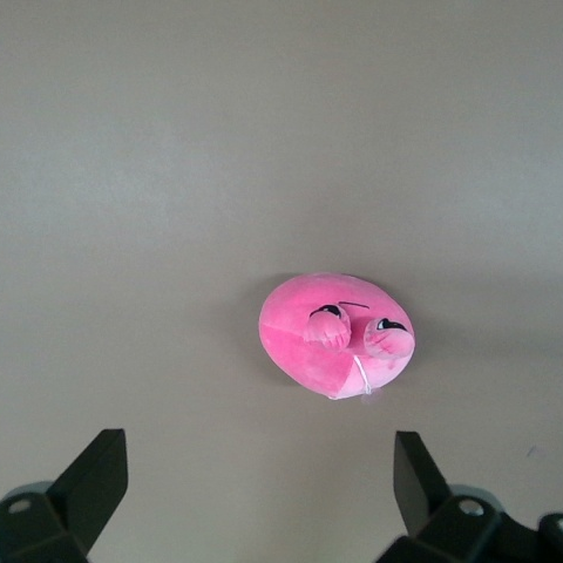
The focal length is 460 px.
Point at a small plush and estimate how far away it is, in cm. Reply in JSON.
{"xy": [333, 331], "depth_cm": 45.4}
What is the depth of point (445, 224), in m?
0.624
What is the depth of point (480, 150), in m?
0.611
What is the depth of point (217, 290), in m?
0.632
